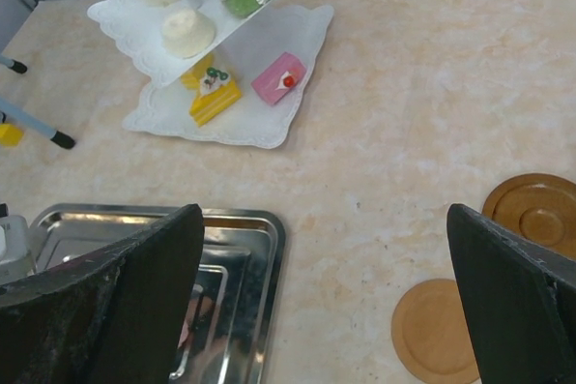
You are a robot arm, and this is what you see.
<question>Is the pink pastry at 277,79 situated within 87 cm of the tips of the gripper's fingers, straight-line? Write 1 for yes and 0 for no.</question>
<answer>1</answer>
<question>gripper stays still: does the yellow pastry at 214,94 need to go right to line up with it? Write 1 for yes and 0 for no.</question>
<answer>1</answer>
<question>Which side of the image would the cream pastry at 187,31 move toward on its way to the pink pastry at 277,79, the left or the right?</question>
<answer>Right</answer>
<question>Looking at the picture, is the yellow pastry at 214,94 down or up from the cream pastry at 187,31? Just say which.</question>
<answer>Down</answer>
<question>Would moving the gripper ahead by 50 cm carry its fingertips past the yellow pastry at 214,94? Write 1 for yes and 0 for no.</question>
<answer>1</answer>
